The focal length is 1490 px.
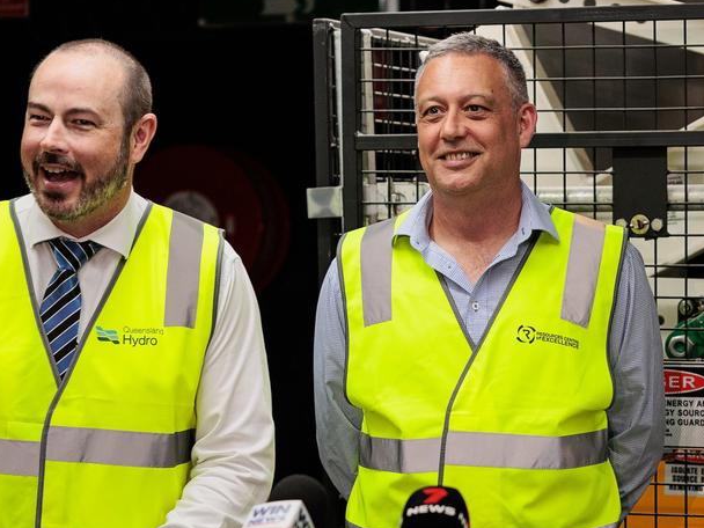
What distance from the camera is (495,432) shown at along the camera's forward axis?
2461 millimetres

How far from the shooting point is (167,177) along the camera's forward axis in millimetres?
6471

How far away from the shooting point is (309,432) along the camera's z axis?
625 cm

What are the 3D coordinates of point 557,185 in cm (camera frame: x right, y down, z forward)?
(45, -17, 325)

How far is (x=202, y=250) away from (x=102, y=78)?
34 centimetres

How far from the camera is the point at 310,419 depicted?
635 centimetres

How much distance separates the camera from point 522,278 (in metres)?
2.55

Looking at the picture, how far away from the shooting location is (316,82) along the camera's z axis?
310cm

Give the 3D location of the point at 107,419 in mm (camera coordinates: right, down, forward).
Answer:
(-409, 260, 2503)

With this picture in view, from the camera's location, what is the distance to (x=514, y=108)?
2.58 metres

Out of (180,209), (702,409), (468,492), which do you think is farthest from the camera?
(180,209)

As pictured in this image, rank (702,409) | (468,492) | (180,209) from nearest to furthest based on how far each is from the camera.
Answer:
(468,492) < (702,409) < (180,209)

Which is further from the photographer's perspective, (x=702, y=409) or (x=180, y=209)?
(x=180, y=209)

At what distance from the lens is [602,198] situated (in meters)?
3.16

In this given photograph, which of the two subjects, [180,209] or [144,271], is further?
[180,209]

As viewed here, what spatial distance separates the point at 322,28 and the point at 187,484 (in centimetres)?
101

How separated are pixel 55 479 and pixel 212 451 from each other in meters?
0.26

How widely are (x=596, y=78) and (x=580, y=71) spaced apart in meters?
0.48

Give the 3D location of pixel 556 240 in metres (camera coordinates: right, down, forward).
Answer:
(0.36, -0.04, 2.59)

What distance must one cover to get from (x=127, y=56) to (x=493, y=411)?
89 cm

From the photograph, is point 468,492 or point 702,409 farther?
point 702,409

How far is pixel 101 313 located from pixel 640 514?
1.22 m

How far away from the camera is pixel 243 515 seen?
2.54m
